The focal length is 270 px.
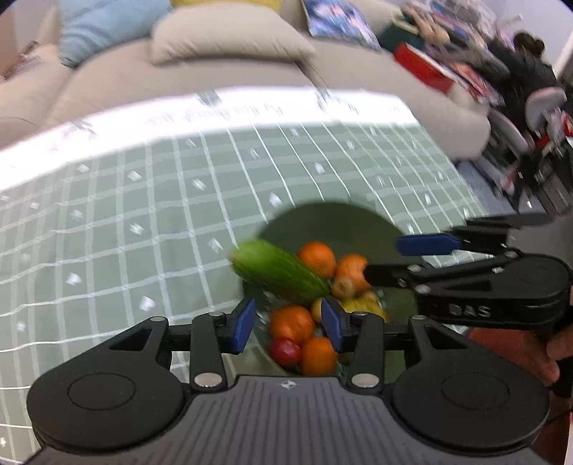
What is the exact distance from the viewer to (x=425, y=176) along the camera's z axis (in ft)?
1.576

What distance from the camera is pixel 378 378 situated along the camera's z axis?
0.197 feet

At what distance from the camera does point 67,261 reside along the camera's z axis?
0.251m

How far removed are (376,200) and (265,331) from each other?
27.1 centimetres

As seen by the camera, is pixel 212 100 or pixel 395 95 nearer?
pixel 212 100

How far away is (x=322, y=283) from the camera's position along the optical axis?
25.8 centimetres

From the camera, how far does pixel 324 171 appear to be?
418 millimetres

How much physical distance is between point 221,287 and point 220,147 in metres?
0.236

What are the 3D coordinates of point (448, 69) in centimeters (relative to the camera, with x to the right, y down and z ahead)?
(77.2, -81.3, 91.7)

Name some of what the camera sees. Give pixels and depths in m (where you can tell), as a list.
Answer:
- seated person (530,68)
- cucumber (281,272): 0.202 m
- red fruit (285,351): 0.219 m

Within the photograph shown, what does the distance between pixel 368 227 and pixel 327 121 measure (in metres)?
0.312

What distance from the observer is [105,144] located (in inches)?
14.38

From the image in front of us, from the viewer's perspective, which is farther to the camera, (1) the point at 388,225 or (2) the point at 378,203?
(2) the point at 378,203

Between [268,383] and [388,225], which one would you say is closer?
[268,383]

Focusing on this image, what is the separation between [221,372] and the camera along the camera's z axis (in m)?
0.063

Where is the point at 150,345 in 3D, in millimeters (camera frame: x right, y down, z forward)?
(-44, 34, 72)

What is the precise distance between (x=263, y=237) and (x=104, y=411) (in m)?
0.209

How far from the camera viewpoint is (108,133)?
0.381 m
